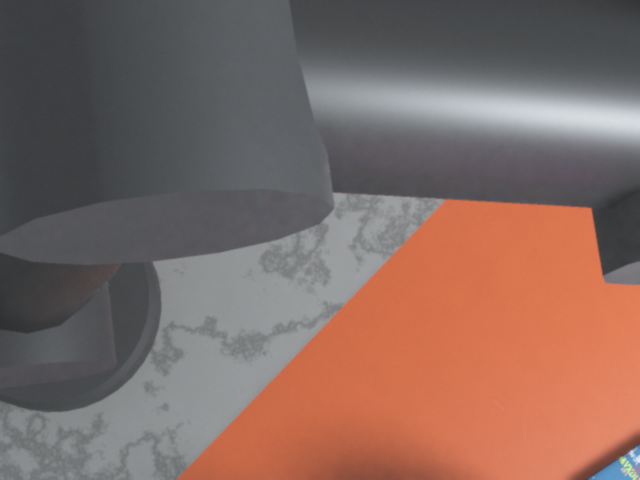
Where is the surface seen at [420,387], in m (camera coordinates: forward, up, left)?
(0.905, -0.093, -0.063)

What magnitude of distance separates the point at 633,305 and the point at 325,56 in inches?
21.00

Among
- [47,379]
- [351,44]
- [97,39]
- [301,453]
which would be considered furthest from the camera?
[301,453]

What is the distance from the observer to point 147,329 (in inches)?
34.66

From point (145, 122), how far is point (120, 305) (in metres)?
0.50

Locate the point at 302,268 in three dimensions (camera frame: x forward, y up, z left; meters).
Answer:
(0.920, -0.018, 0.011)

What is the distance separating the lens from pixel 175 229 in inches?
17.29

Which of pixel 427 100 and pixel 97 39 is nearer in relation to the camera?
pixel 97 39

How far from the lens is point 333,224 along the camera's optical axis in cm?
92.5

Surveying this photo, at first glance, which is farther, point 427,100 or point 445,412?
point 445,412

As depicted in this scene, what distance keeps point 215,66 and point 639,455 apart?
0.56 metres

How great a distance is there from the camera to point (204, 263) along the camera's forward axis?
0.92 meters

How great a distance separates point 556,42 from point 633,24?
3.3 centimetres

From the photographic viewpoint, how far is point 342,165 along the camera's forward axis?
0.45 meters

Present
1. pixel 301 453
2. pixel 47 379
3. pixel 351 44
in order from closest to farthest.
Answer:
pixel 351 44 < pixel 47 379 < pixel 301 453

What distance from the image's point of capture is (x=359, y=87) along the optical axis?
434mm

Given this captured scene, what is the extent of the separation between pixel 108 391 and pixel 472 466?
231 millimetres

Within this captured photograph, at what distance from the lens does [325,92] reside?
43.0 centimetres

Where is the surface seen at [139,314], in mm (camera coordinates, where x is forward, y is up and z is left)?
(880, -46, 111)

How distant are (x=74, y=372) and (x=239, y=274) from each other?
158 millimetres

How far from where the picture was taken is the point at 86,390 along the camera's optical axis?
87.2 cm

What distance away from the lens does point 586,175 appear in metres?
0.48
